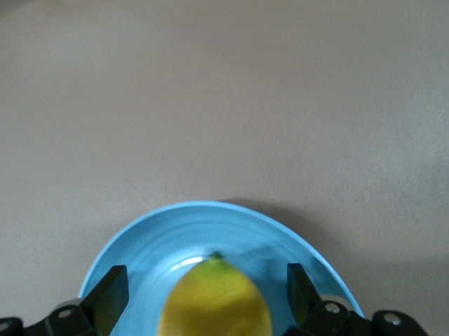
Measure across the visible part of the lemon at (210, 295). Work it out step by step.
True size ~ 5.4 cm
Edge pixels: (168, 295), (262, 295)
Size in the image = 262 - 168 = 94 px
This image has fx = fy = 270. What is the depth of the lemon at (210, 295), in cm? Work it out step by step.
Distance = focal length * true size / size in the image = 270 * 5.4 / 94 = 15.5 cm
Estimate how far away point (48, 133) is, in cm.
24.8
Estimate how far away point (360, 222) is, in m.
0.165
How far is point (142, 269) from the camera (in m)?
0.186
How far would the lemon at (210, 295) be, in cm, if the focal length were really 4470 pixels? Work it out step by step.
Distance = focal length * true size / size in the image = 4470 * 5.4 / 94 = 256.8 cm
